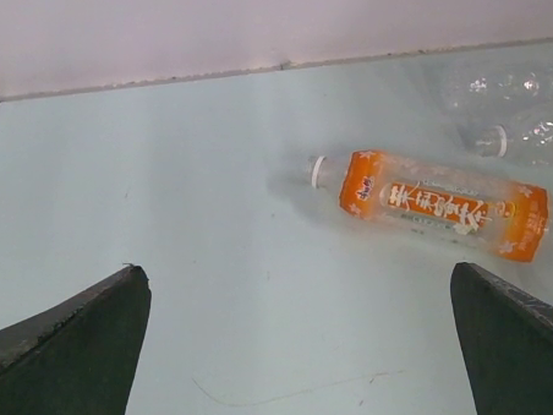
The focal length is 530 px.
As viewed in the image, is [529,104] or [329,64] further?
[329,64]

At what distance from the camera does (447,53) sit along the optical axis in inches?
25.53

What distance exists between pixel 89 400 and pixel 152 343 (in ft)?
1.093

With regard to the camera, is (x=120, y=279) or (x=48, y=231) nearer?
(x=120, y=279)

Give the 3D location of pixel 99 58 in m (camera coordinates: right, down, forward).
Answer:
(-0.210, -0.178, 0.639)

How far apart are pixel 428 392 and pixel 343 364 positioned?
6.8 cm

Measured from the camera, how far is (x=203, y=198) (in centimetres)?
52.6

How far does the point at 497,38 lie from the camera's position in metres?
0.670

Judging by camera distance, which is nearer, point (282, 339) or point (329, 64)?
point (282, 339)

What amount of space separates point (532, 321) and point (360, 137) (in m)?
0.483

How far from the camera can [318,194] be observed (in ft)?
1.706

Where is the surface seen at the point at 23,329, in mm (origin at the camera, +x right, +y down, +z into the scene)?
(-46, 23, 99)

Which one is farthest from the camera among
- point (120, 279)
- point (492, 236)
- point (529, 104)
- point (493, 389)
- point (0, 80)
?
point (0, 80)

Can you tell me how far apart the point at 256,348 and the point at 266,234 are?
0.113 m

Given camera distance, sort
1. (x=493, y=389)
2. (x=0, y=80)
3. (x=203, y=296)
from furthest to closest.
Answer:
1. (x=0, y=80)
2. (x=203, y=296)
3. (x=493, y=389)

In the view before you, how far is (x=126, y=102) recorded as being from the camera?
0.632 m

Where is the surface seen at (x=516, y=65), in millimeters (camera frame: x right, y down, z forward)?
(265, -156, 565)

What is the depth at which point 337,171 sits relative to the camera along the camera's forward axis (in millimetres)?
474

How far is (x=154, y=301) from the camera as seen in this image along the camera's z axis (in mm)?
457

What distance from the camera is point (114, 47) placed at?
2.072 ft

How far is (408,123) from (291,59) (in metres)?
0.181

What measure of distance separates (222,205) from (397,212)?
0.565 feet

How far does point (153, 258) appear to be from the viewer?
0.485 metres
